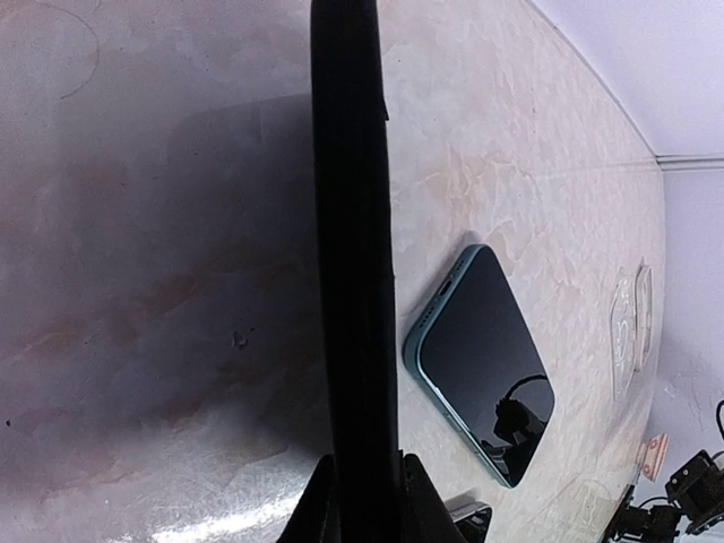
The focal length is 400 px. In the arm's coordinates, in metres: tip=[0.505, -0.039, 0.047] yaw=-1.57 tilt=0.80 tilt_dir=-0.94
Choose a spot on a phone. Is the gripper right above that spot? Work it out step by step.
Phone: at (471, 353)
Where the gripper would land: (294, 427)
Error right in the picture ~ 0.085 m
Error up in the picture ~ 0.012 m
Picture right, in the arm's axes = (cos(yaw), sin(yaw)) = (cos(-1.57), sin(-1.57)) = (0.001, -1.000)
Picture up, in the arm's axes = (-sin(yaw), cos(yaw)) = (1.000, 0.001)
Move = error right * picture right + error up * picture up = 0.085 * (0.001, -1.000) + 0.012 * (1.000, 0.001) = (0.012, -0.085) m
Goal = tip + move = (0.505, -0.039) + (0.012, -0.085) = (0.517, -0.124) m
Distance to move = sqrt(0.012**2 + (-0.085)**2) = 0.086 m
Lined up (within 0.02 m)? 0.086 >= 0.02, so no
